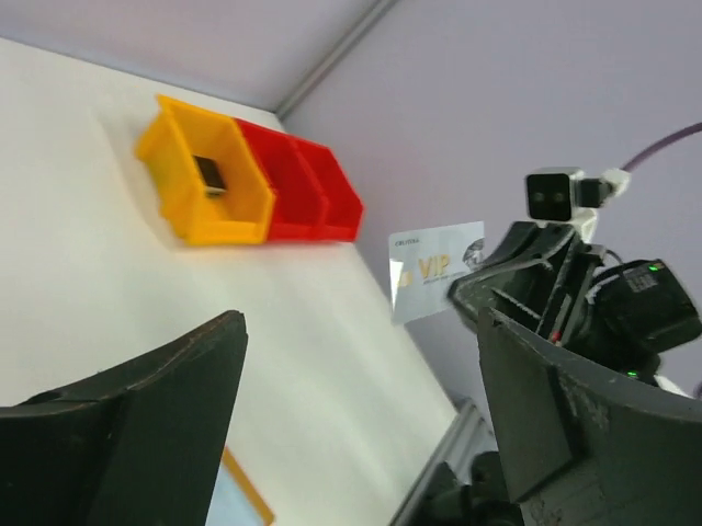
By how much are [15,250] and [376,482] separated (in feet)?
1.511

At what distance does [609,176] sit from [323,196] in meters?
0.421

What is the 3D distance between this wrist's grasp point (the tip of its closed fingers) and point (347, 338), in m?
0.516

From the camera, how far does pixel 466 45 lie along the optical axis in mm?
751

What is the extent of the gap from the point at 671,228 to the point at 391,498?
0.580 metres

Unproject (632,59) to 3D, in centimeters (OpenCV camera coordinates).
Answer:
(42.1, -31.2, 64.7)

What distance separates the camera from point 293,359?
0.543 m

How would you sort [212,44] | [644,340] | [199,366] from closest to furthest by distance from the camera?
1. [199,366]
2. [644,340]
3. [212,44]

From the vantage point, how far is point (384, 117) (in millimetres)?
838

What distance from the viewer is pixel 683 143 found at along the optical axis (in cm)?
63.8

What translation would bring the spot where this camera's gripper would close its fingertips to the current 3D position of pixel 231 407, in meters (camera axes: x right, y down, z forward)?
(-0.040, 0.026, -0.016)

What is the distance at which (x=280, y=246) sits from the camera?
2.151ft

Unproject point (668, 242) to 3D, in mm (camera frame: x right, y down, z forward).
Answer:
(487, -33, 661)

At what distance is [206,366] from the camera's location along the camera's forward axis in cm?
11.2

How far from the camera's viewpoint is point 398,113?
82.4cm

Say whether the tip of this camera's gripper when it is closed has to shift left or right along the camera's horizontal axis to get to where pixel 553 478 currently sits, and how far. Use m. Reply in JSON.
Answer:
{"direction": "right", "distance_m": 0.040}

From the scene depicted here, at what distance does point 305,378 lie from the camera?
0.542 metres

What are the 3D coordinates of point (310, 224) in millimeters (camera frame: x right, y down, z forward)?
(-72, -62, 676)

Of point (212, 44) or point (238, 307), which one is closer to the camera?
point (238, 307)

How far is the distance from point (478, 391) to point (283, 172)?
0.556 meters

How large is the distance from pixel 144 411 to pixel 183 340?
0.031 metres

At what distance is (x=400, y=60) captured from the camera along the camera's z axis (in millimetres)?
808

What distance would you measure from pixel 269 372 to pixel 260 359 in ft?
0.058

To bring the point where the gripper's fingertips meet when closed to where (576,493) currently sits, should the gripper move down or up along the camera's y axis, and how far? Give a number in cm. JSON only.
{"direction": "down", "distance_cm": 2.4}

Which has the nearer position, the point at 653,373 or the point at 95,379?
the point at 95,379

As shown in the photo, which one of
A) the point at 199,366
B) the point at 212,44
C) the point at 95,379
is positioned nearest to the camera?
the point at 95,379

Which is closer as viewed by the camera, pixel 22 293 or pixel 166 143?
pixel 22 293
